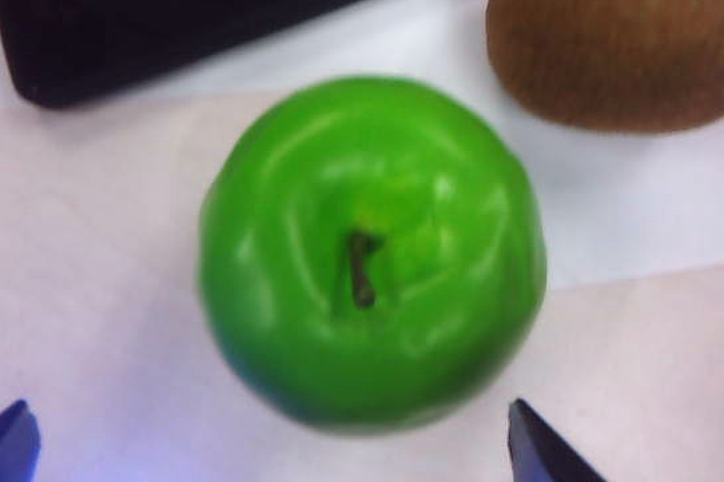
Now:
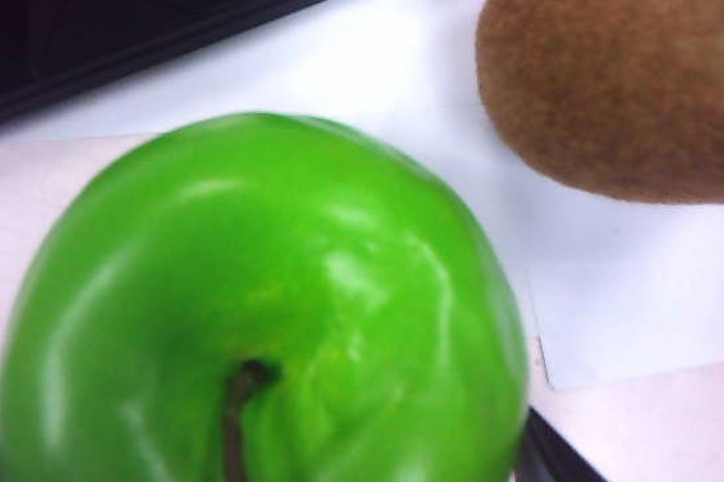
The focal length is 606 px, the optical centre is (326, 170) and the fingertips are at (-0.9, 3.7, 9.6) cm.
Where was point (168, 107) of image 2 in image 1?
[254, 75]
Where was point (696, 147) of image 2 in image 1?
[631, 75]
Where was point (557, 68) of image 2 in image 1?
[538, 25]
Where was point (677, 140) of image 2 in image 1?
[618, 71]
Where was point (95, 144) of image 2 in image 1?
[200, 101]
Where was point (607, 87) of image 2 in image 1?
[571, 35]
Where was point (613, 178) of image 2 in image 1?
[580, 106]
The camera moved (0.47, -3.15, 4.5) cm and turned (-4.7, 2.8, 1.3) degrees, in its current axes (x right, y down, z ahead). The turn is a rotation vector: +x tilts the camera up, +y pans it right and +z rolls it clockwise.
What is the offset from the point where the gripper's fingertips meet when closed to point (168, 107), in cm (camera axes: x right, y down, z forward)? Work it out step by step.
Same point in image 1: (254, 75)
Lens distortion: small
Without the rotation = (254, 75) rotated by (4.7, -2.8, -1.3) degrees = (220, 24)
Disparity in y = 24 - 107 = -83 px
Pixels from centre = 24 - 170 = -146 px
Depth = (focal length * move down - pixels from centre * move ahead) / disparity = (606 * (-3.15) - (-146) * 4.5) / (-83) = (-1908.9 - (-657)) / (-83) = -1251.9 / (-83) = 15.1 cm
Right of the camera = (x - centre x) * depth / focal length = (168 - 326) * 15.1 / 606 = -3.9 cm
Down from the camera = (y - centre y) * depth / focal length = (107 - 170) * 15.1 / 606 = -1.6 cm
From the fingertips = (right, down, depth) - fingertips = (-3.9, -1.6, 15.1) - (-0.9, 3.7, 9.6) = (-3.0, -5.3, 5.5) cm
Between the fingers? no
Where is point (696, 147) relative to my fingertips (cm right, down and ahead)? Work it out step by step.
Same point in image 1: (631, 75)
Lens distortion: small
Without the rotation = (631, 75) rotated by (4.7, -2.8, -1.3) degrees = (597, 20)
Disparity in y = 20 - 147 = -127 px
Pixels from centre = 20 - 170 = -150 px
Depth = (focal length * move down - pixels from centre * move ahead) / disparity = (606 * (-3.15) - (-150) * 4.5) / (-127) = (-1908.9 - (-675)) / (-127) = -1233.9 / (-127) = 9.7 cm
Right of the camera = (x - centre x) * depth / focal length = (696 - 326) * 9.7 / 606 = 5.9 cm
Down from the camera = (y - centre y) * depth / focal length = (147 - 170) * 9.7 / 606 = -0.4 cm
From the fingertips = (right, down, depth) - fingertips = (5.9, -0.4, 9.7) - (-0.9, 3.7, 9.6) = (6.8, -4.1, 0.1) cm
Between the fingers? no
